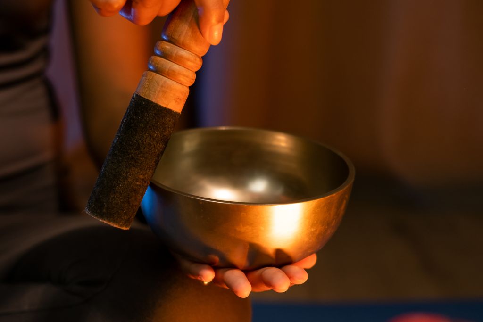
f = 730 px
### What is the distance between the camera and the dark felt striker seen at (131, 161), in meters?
roughly 0.473 m

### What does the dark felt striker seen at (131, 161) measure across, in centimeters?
roughly 3.2 cm

